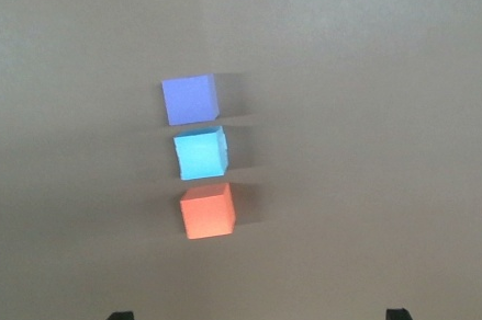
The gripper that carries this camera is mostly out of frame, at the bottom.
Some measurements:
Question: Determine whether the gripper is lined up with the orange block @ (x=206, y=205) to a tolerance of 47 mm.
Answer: no

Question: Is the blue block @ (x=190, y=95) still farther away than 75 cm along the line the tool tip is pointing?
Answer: no

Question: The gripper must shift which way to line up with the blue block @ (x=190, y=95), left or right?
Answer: left

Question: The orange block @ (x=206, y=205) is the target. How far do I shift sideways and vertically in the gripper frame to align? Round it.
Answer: left 10 cm / down 5 cm

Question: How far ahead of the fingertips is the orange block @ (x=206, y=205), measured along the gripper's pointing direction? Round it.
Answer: 43 cm

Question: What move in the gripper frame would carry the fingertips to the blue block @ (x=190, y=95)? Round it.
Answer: left 11 cm / up 10 cm / forward 41 cm

